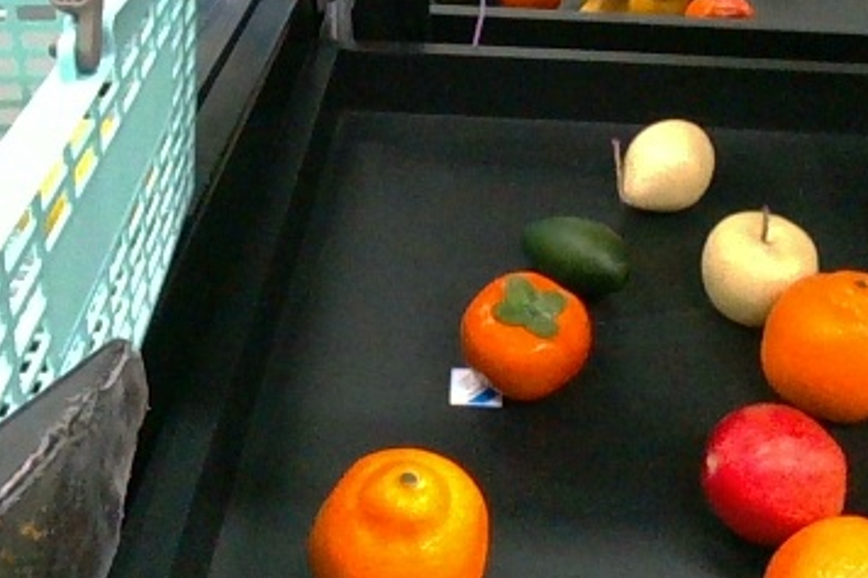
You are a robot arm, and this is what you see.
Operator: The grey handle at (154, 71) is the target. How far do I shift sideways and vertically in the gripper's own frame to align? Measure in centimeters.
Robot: 13.1cm left; 10.0cm down.
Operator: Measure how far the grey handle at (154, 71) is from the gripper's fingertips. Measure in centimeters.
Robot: Approximately 34.5cm.
